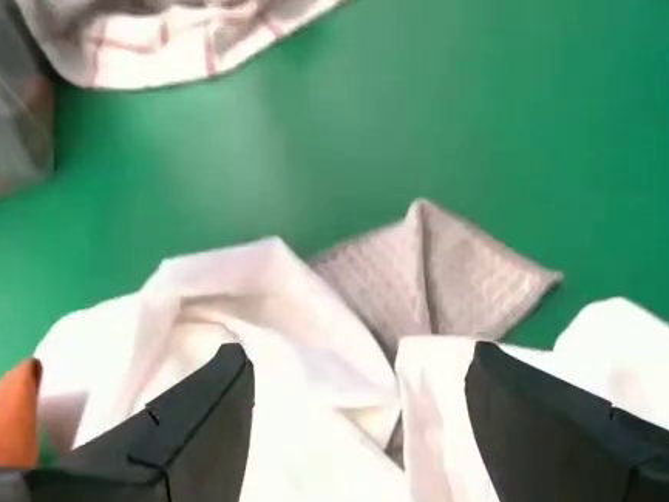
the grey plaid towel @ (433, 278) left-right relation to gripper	Right
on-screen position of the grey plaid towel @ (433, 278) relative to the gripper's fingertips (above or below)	Above
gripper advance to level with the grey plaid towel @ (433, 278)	13 centimetres
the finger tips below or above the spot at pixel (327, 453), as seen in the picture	Above
